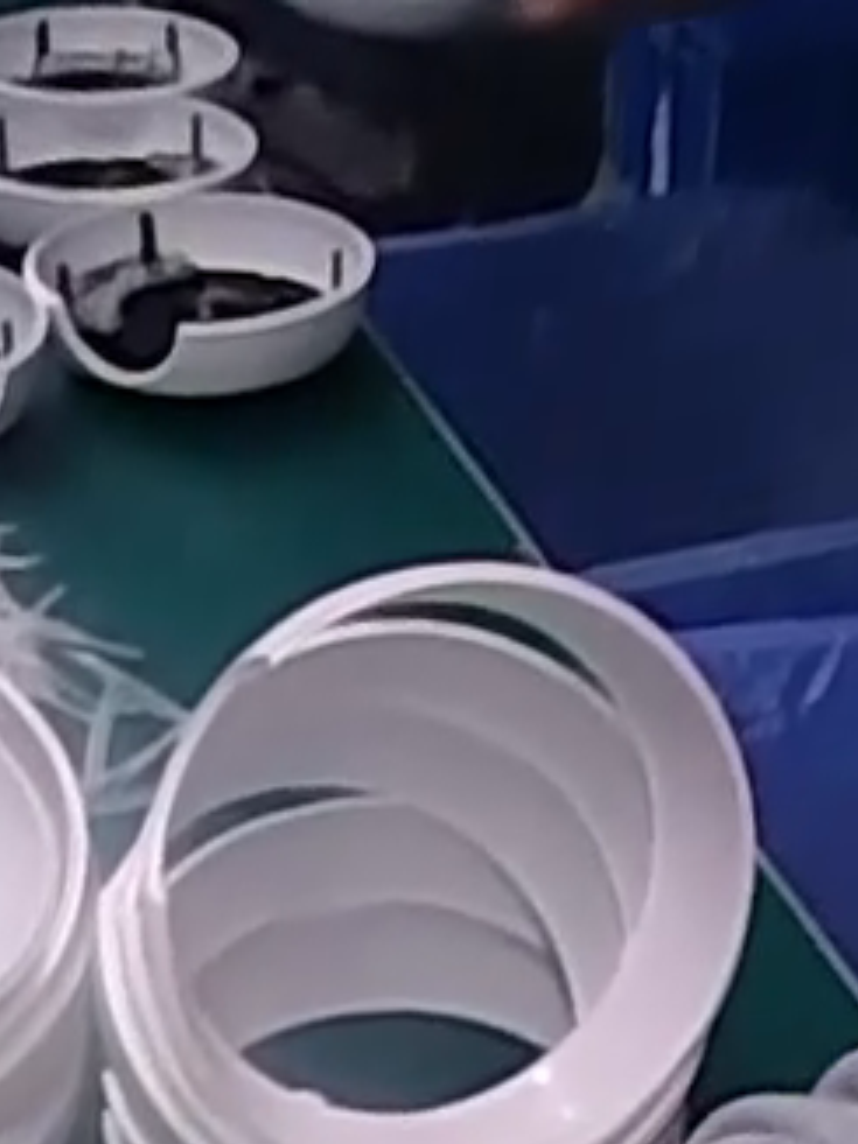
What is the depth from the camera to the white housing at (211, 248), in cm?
78.8
